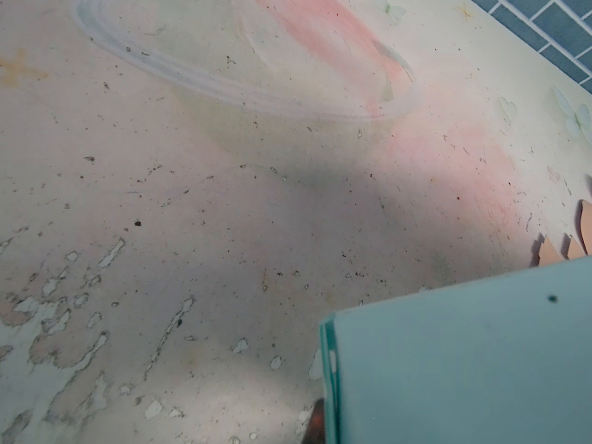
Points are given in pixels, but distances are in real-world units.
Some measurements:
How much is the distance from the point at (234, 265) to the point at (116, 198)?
about 7.3 centimeters
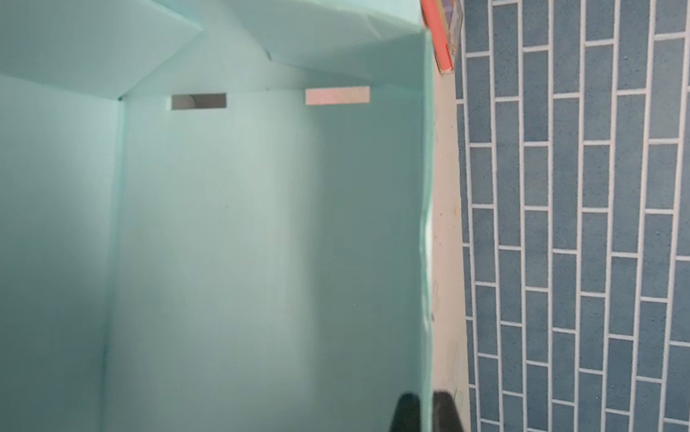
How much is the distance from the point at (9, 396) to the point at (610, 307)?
about 66.1 centimeters
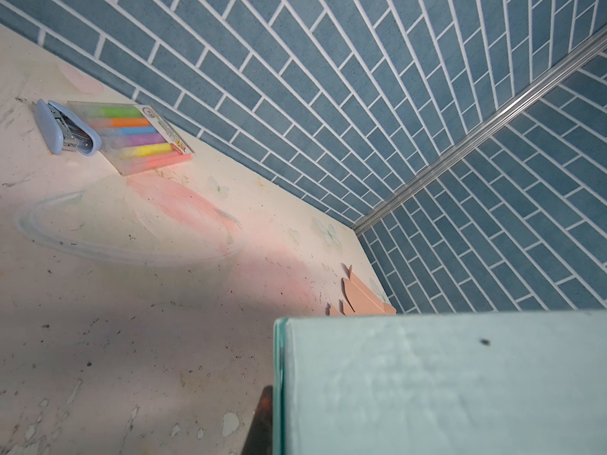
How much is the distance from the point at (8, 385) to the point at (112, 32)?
about 45.4 centimeters
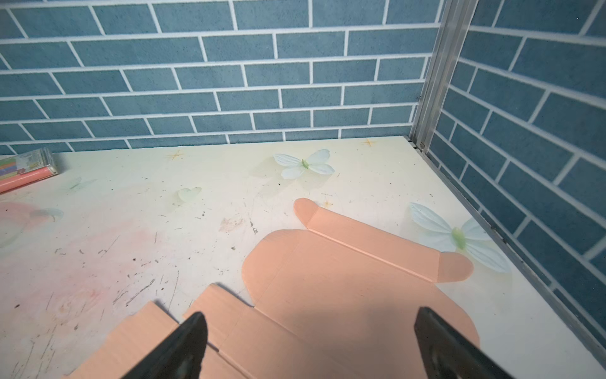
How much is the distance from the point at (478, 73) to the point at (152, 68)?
about 55.6 centimeters
